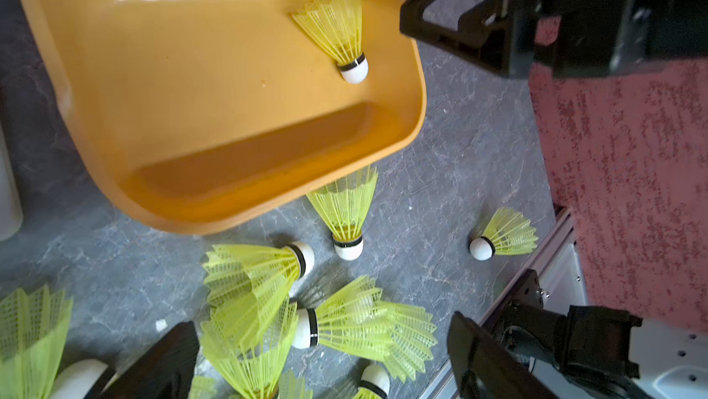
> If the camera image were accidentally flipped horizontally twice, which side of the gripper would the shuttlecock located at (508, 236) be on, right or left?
Right
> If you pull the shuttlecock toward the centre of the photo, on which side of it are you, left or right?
Left
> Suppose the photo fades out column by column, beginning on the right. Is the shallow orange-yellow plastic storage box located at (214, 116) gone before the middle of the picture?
No
